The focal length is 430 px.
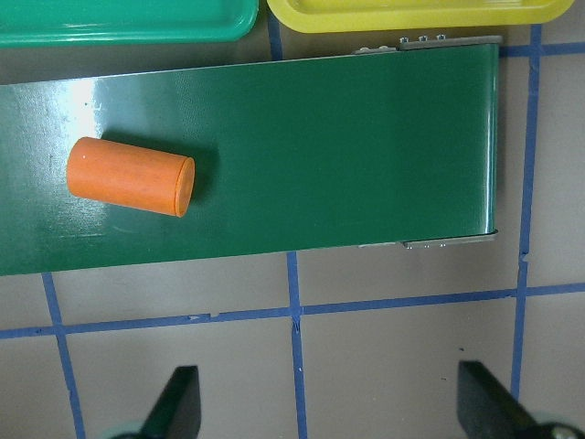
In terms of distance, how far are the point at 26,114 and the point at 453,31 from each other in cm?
36.2

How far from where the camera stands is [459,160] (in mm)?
343

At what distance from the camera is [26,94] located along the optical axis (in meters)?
0.323

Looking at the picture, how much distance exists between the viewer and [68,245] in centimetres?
34.9

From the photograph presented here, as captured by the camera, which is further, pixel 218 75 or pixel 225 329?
pixel 225 329

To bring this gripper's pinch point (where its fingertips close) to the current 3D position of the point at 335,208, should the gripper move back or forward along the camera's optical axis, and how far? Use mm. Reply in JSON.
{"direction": "forward", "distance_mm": 188}

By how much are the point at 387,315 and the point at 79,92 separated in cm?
35.0

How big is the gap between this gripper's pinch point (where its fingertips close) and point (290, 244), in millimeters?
197

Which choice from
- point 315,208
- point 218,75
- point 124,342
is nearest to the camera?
point 218,75

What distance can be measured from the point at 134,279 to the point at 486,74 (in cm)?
36.8

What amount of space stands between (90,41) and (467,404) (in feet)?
1.240

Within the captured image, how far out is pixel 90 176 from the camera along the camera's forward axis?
31.2cm

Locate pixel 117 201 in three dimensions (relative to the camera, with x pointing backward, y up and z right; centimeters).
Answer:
(-32.0, 1.3, -13.3)

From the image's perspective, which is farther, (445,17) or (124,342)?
(124,342)

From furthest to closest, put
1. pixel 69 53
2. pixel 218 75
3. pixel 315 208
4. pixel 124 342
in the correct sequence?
pixel 124 342
pixel 69 53
pixel 315 208
pixel 218 75

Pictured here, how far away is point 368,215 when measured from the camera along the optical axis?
350 mm

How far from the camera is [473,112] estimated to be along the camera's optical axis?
0.335 m

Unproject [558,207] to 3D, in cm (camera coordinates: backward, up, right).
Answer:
(-42.5, 1.2, 26.4)

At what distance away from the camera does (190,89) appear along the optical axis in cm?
32.5

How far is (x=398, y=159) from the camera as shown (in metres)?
0.342

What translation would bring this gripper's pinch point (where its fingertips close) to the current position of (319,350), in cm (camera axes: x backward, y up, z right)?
(-29.4, -8.3, 1.5)

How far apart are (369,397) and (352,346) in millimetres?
67

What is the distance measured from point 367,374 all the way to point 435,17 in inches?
14.02

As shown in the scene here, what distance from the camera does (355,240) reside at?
1.160 ft

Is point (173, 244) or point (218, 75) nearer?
point (218, 75)

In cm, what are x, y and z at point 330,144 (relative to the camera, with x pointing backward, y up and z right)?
(-33.7, 6.0, 2.9)

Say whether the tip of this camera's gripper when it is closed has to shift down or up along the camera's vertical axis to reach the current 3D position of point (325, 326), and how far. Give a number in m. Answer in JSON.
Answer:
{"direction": "down", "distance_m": 0.054}
